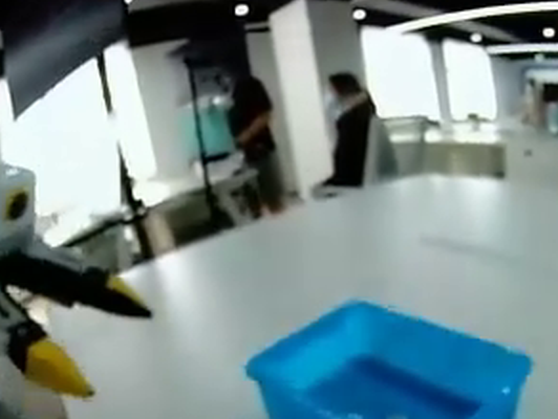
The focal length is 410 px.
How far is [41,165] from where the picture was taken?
3680 millimetres

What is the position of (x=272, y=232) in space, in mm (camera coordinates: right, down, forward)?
(-14, 48, 859)

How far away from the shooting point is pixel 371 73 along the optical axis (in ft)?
15.73

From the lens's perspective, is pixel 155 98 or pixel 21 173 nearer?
pixel 21 173

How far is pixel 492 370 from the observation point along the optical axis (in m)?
0.23

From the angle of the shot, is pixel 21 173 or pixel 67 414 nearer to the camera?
pixel 21 173

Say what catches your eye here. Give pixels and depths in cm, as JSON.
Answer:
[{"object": "container", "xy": [386, 404], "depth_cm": 26.7}]

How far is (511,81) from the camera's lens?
16.559 ft

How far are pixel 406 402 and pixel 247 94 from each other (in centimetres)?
259.3

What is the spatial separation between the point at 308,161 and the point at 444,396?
13.544 feet

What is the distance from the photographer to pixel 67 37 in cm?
87.8

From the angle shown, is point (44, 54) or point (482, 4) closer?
point (44, 54)

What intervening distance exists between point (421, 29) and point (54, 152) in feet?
15.26

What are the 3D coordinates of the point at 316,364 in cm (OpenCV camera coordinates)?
(3.0, 12.6, 31.3)

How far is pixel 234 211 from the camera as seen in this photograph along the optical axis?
8.589 feet

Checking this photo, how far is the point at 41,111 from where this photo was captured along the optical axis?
362.3 cm

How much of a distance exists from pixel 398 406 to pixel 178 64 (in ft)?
7.11

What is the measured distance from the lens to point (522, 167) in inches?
95.72
